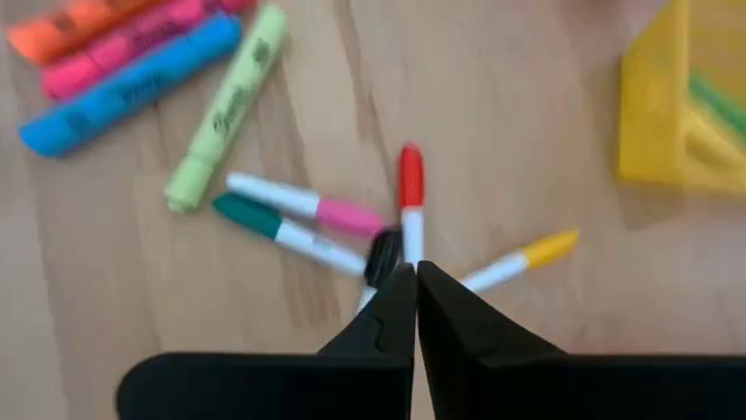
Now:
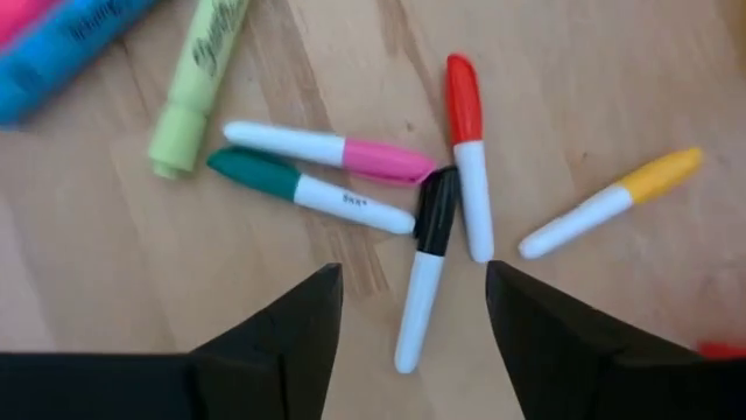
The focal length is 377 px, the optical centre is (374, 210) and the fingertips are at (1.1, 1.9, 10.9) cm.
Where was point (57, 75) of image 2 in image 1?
[103, 124]
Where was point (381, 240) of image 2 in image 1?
[339, 276]
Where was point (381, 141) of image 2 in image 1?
[347, 202]
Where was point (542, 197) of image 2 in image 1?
[464, 254]
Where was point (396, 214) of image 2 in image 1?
[352, 258]
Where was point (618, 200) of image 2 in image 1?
[518, 262]
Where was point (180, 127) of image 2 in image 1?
[194, 174]
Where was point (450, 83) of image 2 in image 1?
[402, 163]
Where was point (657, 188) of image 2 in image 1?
[547, 257]
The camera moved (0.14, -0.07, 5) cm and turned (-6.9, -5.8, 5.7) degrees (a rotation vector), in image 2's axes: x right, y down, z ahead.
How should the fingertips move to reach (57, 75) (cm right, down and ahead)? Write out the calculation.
Same point in image 1: (103, 124)
Lens distortion: small
With the camera's turn undone = (103, 124) rotated by (6.9, 5.8, -5.7) degrees = (141, 107)
Shift in x = 141 − 57 = 84 px
Pixels from centre = 141 − 374 = -233 px
Depth = (focal length × move right − pixels from centre × move ahead) / shift = (377 × 0.14 − (-233) × 5) / 84 = (52.78 − (-1165)) / 84 = 1217.78 / 84 = 14.5 cm
Right of the camera ≈ -12.4 cm
Down from the camera ≈ -5.2 cm
From the fingertips = (right, down, depth) − fingertips = (-12.4, -5.2, 14.5) − (1.1, 1.9, 10.9) = (-13.5, -7.1, 3.6) cm
Between the fingers? no
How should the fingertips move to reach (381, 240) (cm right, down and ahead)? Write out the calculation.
Same point in image 1: (339, 276)
Lens distortion: small
With the camera's turn undone = (339, 276) rotated by (6.9, 5.8, -5.7) degrees = (382, 231)
Shift in y = 231 − 240 = -9 px, too small to triangulate
Estimated depth ≈ 16.5 cm
Right of the camera = (x − centre x) × depth / focal length = (381 − 374) × 16.5 / 377 = 0.3 cm
Down from the camera = (y − centre y) × depth / focal length = (240 − 210) × 16.5 / 377 = 1.3 cm
From the fingertips = (right, down, depth) − fingertips = (0.3, 1.3, 16.5) − (1.1, 1.9, 10.9) = (-0.8, -0.6, 5.6) cm
Between the fingers? no
